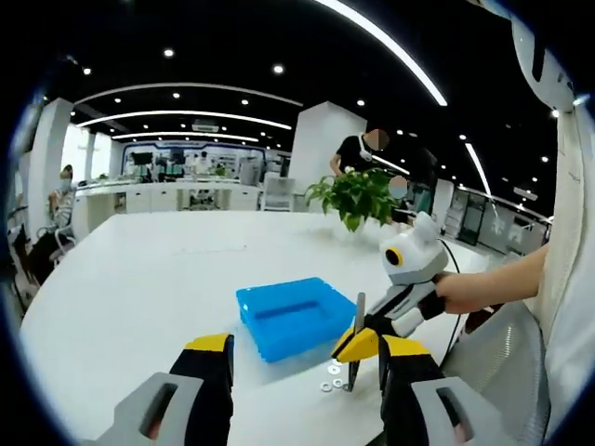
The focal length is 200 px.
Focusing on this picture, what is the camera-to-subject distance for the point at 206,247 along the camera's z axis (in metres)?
0.552

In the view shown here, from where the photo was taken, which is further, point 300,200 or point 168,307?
point 300,200

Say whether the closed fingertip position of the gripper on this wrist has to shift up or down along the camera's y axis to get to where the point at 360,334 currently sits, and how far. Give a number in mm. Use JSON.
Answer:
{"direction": "down", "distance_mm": 38}

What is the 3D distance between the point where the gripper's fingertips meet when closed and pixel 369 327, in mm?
101

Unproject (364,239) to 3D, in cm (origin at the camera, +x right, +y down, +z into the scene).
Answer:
(28.5, -1.6, 96.7)

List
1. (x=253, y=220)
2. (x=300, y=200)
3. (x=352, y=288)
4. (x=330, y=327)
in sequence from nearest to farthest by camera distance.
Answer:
(x=330, y=327), (x=352, y=288), (x=253, y=220), (x=300, y=200)

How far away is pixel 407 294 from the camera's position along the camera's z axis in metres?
0.222

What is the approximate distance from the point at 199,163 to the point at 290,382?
5.737 meters

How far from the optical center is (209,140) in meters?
4.434

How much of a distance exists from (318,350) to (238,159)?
560.9 centimetres

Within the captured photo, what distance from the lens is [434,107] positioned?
2.154m

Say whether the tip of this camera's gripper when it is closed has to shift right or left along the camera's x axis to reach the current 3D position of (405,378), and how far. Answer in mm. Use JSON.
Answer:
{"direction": "right", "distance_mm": 36}

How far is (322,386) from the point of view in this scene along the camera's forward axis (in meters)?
0.204

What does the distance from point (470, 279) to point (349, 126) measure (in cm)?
383.8

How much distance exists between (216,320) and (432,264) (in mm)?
329

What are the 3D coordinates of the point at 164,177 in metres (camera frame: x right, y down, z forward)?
(-3.983, -1.810, 4.109)

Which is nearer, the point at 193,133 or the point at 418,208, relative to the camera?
the point at 418,208

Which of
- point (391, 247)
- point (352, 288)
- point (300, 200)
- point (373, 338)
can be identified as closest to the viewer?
point (373, 338)

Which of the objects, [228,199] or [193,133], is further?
[193,133]

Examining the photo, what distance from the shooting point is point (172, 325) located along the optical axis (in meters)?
0.240

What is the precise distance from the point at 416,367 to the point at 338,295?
27.6 centimetres

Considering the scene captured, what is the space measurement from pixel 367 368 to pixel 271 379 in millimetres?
139

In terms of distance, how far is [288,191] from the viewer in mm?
3168

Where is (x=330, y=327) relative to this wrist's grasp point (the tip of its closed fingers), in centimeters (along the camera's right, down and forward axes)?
(2.9, 6.9, 15.8)

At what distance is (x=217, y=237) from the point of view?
648 mm

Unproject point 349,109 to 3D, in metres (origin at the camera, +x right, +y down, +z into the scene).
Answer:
(0.819, -2.701, 3.246)

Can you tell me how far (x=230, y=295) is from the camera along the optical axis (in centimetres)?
36.1
